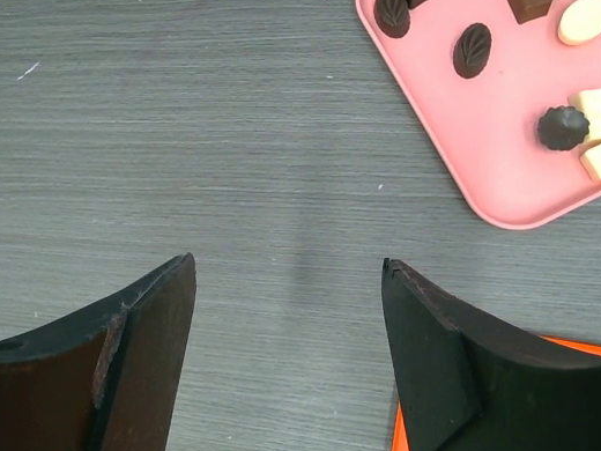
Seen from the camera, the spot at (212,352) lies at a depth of 32.2 cm.
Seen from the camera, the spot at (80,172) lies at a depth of 35.4 cm.
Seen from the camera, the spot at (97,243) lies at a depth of 34.4 cm.
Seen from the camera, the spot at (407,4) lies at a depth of 32.4 cm.
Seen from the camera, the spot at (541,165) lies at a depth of 30.4 cm.
